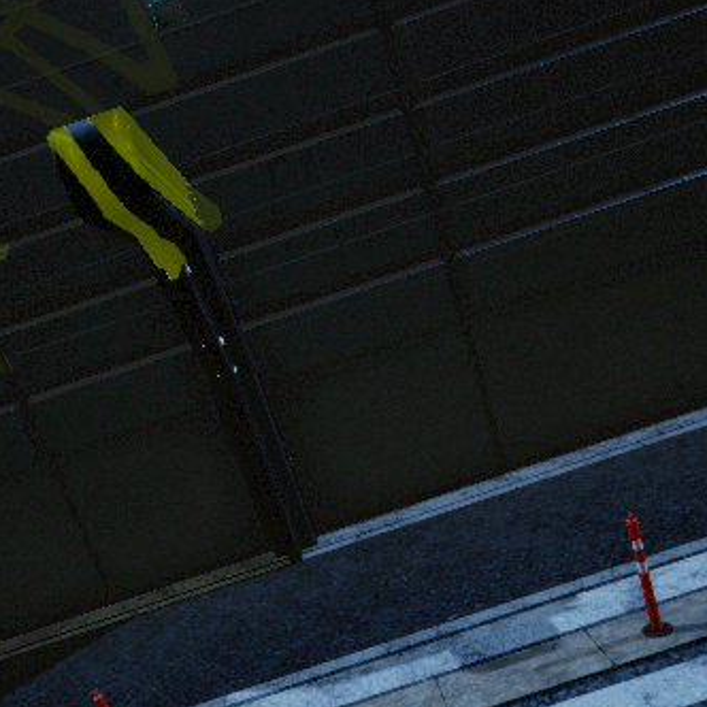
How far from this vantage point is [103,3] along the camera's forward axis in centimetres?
894

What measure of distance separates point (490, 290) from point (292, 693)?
581 cm

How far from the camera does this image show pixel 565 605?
224 inches

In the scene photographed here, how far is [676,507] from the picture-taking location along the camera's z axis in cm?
691

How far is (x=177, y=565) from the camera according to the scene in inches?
371

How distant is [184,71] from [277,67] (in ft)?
3.85

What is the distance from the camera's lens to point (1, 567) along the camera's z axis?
922 centimetres

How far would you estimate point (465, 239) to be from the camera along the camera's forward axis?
931 centimetres

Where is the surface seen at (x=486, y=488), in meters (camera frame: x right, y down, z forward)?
(1.82, 1.90, 9.20)

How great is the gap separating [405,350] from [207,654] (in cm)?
477

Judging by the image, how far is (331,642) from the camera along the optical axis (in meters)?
6.27

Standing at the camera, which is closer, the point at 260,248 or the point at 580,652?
the point at 580,652

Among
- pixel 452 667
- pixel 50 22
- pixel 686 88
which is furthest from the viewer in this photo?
pixel 686 88

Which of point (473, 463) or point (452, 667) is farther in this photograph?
point (473, 463)

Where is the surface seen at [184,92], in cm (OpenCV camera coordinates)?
(-216, -320, 928)

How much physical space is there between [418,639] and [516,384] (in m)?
4.69

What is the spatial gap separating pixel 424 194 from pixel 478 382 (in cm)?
264

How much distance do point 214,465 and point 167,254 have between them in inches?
146

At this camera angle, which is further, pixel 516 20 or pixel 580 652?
pixel 516 20

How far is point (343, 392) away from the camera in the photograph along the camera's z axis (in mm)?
9476

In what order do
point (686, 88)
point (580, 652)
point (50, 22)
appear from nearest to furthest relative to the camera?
1. point (580, 652)
2. point (50, 22)
3. point (686, 88)

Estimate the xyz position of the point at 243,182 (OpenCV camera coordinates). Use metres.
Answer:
(-1.38, -2.05, 8.99)

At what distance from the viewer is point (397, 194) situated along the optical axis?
9.24m
